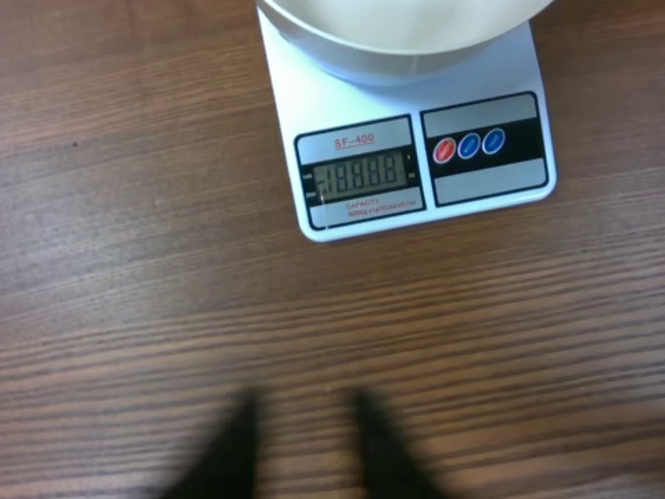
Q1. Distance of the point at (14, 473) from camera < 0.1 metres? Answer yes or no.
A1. No.

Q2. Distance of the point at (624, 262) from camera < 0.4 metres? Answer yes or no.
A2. Yes.

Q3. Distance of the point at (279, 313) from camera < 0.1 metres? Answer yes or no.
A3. No.

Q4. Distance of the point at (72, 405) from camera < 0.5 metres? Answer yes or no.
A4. Yes.

